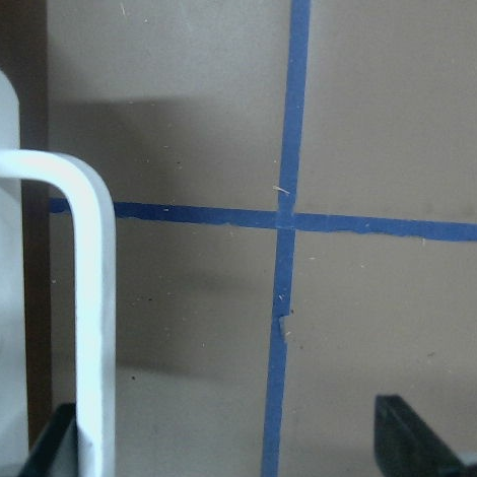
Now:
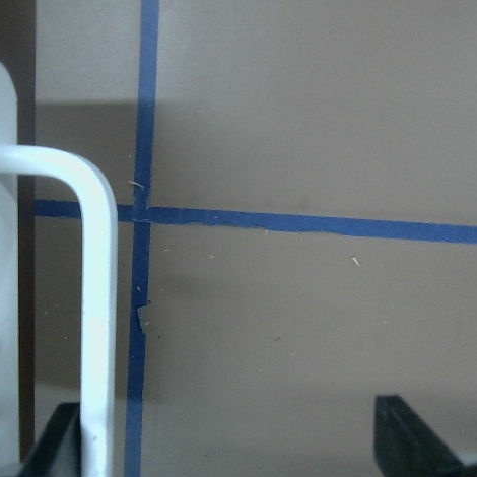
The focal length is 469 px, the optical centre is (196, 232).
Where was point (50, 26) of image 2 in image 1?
[194, 28]
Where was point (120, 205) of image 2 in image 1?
[262, 211]
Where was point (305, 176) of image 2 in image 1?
[472, 180]
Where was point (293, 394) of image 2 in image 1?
[448, 413]
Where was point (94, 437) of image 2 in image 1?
moved
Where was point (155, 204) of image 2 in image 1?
[301, 210]
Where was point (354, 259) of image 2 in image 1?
out of view
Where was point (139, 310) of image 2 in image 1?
[281, 319]
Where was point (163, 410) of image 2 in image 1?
[304, 422]
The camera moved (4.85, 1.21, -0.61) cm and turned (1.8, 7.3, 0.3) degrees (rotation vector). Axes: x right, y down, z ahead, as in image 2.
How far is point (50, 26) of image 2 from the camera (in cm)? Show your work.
Same point in image 1: (194, 28)
Lens distortion: small
Corrected for the turn = (194, 28) rotated by (-1.8, -7.3, -0.3) degrees = (133, 44)
Disparity in x = 133 − 50 = 83 px
Pixels from centre = 133 − 196 = -63 px
Depth = (focal length × move right − pixels from centre × move ahead) / disparity = (469 × 4.85 − (-63) × (-0.61)) / 83 = (2274.65 − 38.43) / 83 = 2236.22 / 83 = 26.9 cm
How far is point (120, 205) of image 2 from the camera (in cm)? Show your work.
Same point in image 1: (262, 211)
Lens distortion: small
Corrected for the turn = (262, 211) rotated by (-1.8, -7.3, -0.3) degrees = (202, 226)
Disparity in x = 202 − 120 = 82 px
Pixels from centre = 202 − 196 = 6 px
Depth = (focal length × move right − pixels from centre × move ahead) / disparity = (469 × 4.85 − 6 × (-0.61)) / 82 = (2274.65 − (-3.66)) / 82 = 2278.31 / 82 = 27.8 cm
